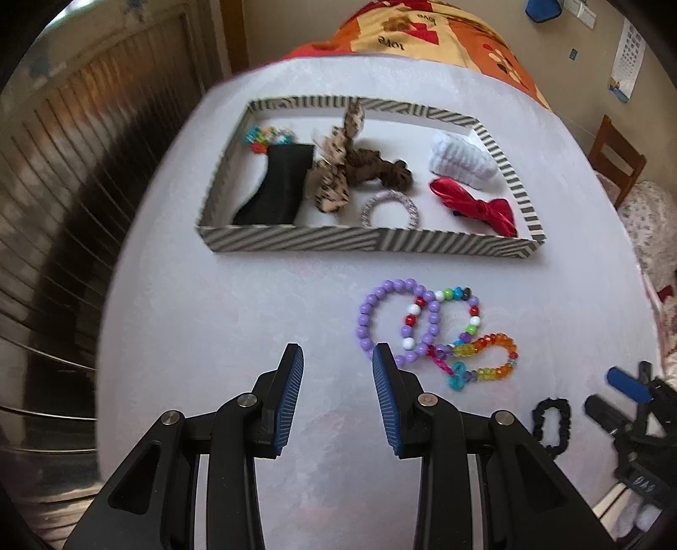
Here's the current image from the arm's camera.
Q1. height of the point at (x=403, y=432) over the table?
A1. 11.1cm

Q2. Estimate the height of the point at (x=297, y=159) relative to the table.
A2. 3.3cm

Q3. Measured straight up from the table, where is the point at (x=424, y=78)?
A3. 4.4cm

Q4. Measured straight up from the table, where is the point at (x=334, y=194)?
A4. 2.6cm

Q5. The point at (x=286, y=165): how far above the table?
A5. 3.5cm

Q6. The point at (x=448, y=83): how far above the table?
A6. 4.6cm

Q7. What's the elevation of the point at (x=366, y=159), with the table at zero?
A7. 1.9cm

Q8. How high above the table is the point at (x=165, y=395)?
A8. 0.0cm

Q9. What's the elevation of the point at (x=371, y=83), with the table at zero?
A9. 2.8cm

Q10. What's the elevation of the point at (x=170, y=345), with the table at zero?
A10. 0.0cm

